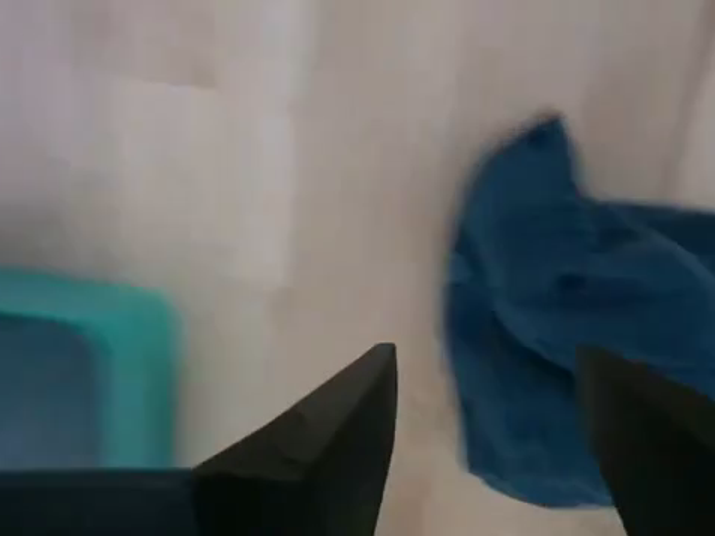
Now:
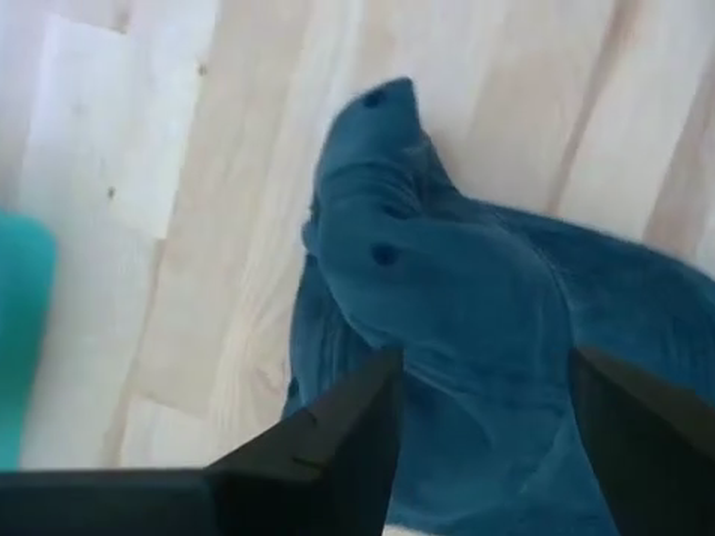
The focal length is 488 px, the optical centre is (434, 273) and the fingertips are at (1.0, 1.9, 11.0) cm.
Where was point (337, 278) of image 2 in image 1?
[520, 310]
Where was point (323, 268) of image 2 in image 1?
[500, 301]
